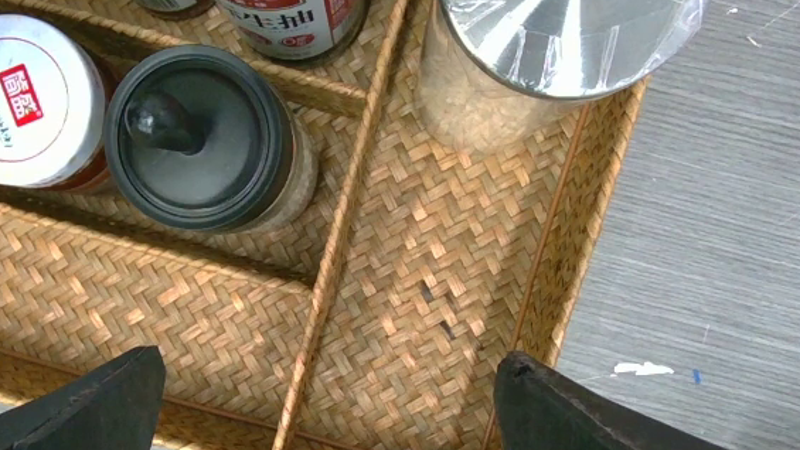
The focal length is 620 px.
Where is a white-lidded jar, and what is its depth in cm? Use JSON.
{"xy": [19, 84], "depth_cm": 21.9}
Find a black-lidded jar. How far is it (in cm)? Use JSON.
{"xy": [211, 154], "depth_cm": 20.1}
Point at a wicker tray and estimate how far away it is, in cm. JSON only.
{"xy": [385, 324], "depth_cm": 31.5}
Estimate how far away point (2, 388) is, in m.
0.278
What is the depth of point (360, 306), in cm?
31.5
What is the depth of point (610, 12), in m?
0.148
